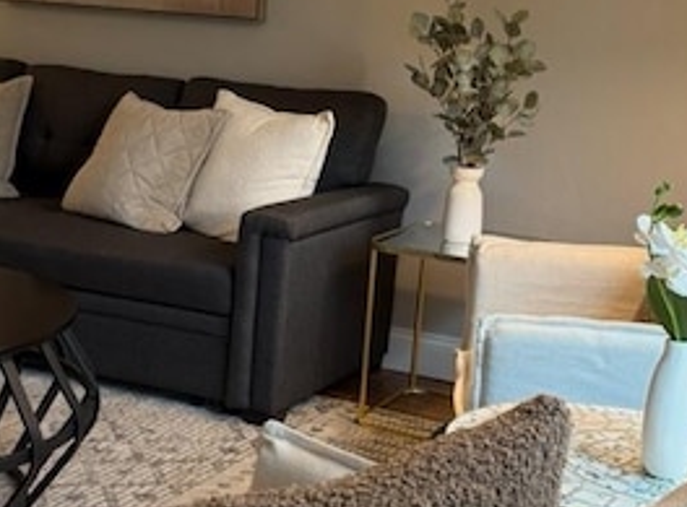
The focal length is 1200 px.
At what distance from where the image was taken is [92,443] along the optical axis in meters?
3.18

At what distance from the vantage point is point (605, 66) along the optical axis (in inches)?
144

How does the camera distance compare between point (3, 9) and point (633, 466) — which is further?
point (3, 9)

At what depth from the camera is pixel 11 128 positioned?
163 inches

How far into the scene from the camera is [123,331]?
348cm

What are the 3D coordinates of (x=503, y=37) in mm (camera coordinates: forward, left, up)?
(3738, -500, 676)

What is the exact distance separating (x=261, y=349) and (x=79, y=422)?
0.75 m

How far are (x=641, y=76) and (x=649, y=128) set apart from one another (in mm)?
158

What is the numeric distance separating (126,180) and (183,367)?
659mm

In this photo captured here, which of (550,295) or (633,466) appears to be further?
(550,295)

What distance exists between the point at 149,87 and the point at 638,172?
5.52 feet

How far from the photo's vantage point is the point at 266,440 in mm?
1165

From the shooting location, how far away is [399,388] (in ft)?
12.6

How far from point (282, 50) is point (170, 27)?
480mm

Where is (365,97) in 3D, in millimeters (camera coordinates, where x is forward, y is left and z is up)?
(3850, -71, 503)

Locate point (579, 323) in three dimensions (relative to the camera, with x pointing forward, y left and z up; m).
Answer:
(2.25, -0.44, -0.13)

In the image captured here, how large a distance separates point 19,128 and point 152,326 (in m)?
1.17

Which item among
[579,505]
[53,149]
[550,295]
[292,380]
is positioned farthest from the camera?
[53,149]

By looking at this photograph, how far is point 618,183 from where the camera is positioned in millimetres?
3680

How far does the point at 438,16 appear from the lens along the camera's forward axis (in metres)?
3.77

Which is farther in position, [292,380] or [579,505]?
[292,380]

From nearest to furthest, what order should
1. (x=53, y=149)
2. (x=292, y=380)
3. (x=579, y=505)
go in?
(x=579, y=505) < (x=292, y=380) < (x=53, y=149)

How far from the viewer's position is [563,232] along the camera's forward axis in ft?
12.4
